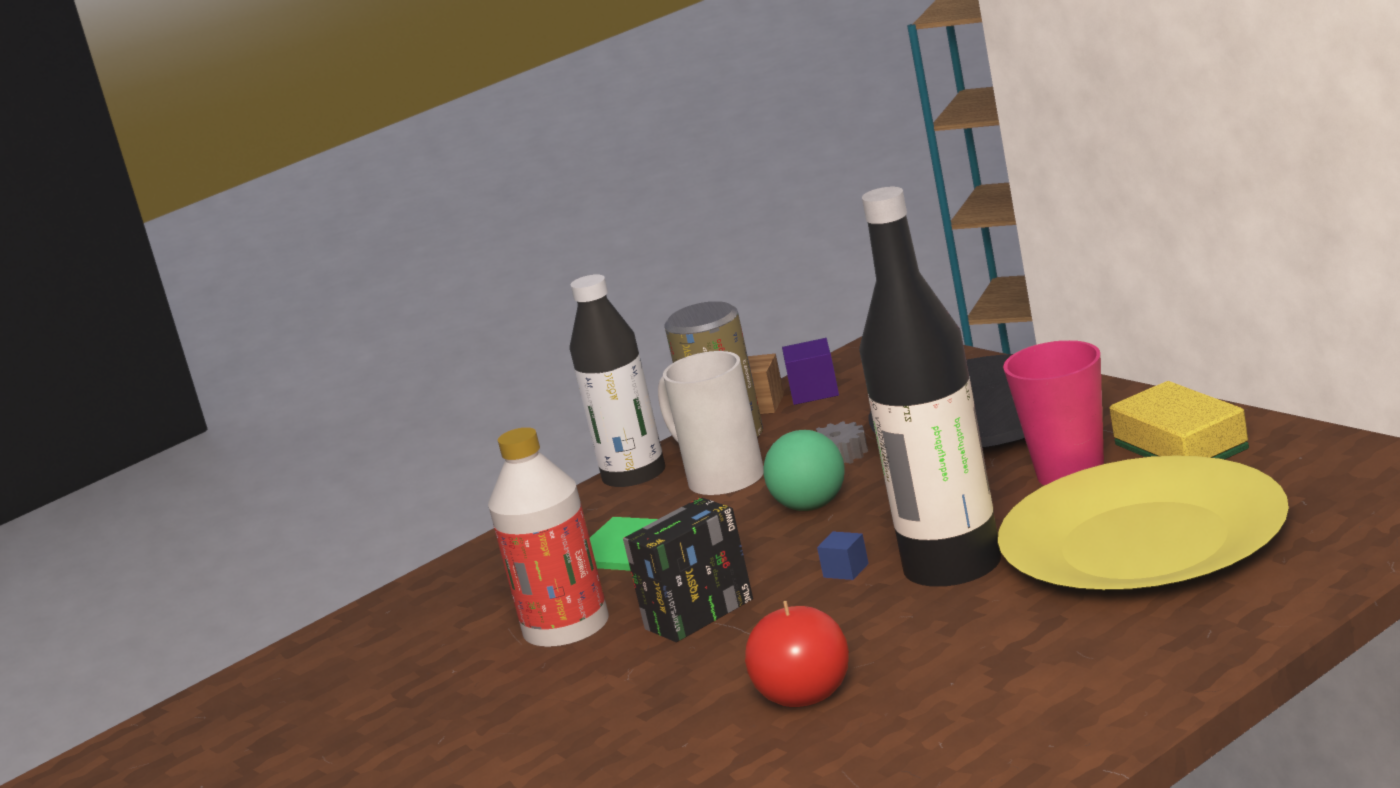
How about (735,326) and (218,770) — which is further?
(735,326)

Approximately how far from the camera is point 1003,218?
3548 mm

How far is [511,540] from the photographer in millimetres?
1817

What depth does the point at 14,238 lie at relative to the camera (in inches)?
176.66

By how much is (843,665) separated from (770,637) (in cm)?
5.5

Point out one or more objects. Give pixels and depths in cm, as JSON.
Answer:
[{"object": "bottle", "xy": [545, 545], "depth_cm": 181.3}]

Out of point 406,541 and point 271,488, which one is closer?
point 406,541

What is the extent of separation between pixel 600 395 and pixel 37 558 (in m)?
2.588

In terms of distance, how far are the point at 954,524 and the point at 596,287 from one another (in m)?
0.426

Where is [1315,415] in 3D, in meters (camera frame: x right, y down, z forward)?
(0.572, 0.020, 2.227)

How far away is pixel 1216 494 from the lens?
5.996 ft

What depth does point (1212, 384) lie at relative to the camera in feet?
7.595

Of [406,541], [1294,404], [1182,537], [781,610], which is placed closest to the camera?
[781,610]

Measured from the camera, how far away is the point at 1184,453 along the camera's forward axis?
188.1 cm

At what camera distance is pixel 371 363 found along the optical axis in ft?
16.347

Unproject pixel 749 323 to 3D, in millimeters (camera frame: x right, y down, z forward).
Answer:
(98, -139, 4733)

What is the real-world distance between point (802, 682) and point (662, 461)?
49.7 cm

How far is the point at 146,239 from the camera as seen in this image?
183.32 inches
